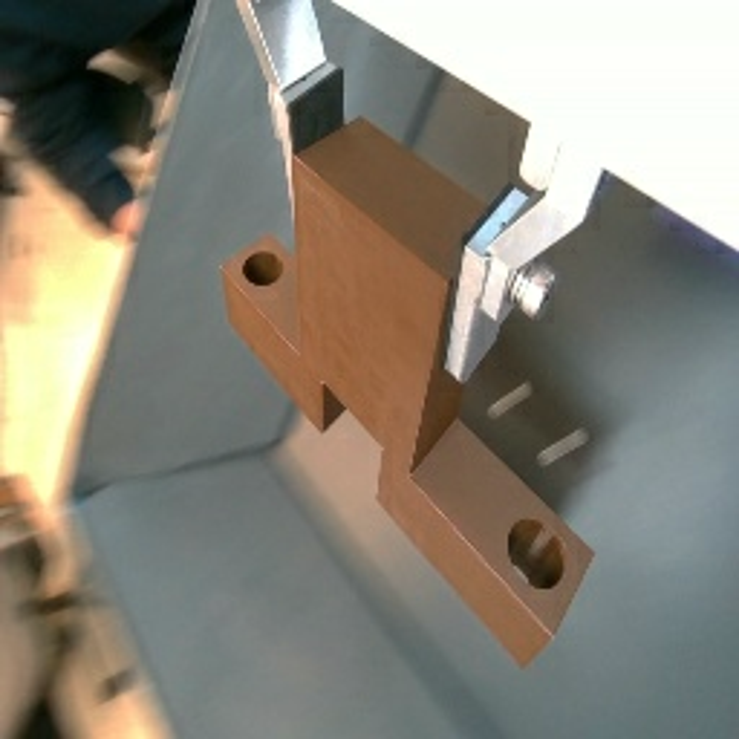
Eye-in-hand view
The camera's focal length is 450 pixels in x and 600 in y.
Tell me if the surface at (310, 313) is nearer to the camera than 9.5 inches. yes
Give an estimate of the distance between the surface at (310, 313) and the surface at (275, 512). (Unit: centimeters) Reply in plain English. The straight-line distance between the surface at (310, 313) and the surface at (275, 512) is 37.1 centimeters.
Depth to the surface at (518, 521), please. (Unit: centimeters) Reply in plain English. The z-distance from the camera to the surface at (518, 521) is 15.7 centimeters.
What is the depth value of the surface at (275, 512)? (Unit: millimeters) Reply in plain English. The distance from the camera to the surface at (275, 512) is 506 millimeters.
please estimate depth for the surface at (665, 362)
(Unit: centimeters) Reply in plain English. In camera coordinates, the surface at (665, 362) has a depth of 34.1 centimeters.
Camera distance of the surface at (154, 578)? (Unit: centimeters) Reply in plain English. From the lens, the surface at (154, 578) is about 46.6 centimeters away.
